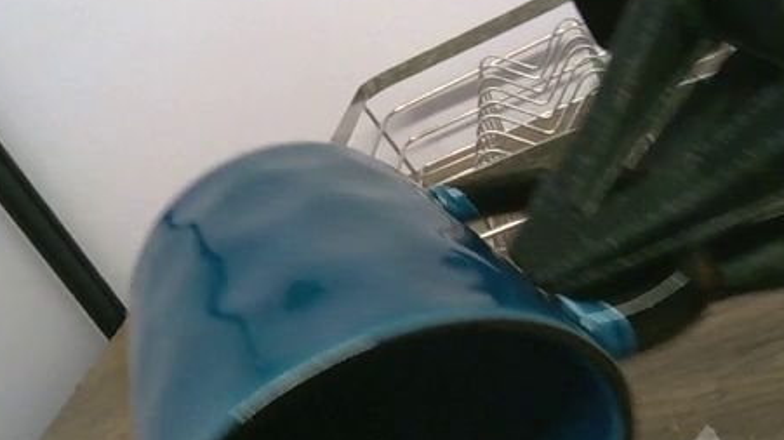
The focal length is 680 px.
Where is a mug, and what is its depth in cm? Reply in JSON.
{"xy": [383, 428], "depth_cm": 16.4}
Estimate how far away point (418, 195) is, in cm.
13.6
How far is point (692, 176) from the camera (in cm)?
11.4
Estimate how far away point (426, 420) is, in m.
0.160
